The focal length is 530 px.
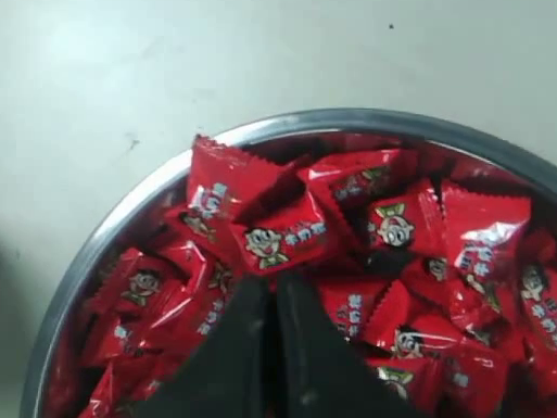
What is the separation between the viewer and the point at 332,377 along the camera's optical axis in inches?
3.09

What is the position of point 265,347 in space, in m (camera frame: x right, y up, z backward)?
(-0.002, -0.024, -0.093)

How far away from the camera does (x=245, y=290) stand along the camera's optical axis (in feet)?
0.349

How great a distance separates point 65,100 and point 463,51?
180 millimetres

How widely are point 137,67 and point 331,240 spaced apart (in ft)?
0.422

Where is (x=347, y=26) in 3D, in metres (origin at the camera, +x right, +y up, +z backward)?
(0.029, 0.075, -0.216)

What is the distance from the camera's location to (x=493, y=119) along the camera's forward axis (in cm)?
19.8

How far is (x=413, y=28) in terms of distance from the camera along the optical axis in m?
0.208

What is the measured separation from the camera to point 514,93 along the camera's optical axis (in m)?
0.197

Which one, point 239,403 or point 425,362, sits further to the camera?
point 425,362

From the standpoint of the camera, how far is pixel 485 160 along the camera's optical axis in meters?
0.163

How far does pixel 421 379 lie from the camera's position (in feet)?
0.561

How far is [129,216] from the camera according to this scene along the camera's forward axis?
198 millimetres

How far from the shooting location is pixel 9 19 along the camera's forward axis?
0.872 ft

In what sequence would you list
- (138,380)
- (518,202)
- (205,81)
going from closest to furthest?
1. (518,202)
2. (138,380)
3. (205,81)

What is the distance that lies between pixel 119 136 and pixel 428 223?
142 mm

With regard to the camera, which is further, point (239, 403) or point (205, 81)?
point (205, 81)

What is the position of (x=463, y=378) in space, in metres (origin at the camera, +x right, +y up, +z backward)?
(0.057, -0.052, -0.171)

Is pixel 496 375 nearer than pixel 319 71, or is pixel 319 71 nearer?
pixel 496 375

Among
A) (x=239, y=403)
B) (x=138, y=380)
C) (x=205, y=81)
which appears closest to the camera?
(x=239, y=403)

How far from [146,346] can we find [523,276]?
13.0 centimetres

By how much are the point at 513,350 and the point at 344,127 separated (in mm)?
88

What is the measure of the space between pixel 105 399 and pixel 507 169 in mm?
162
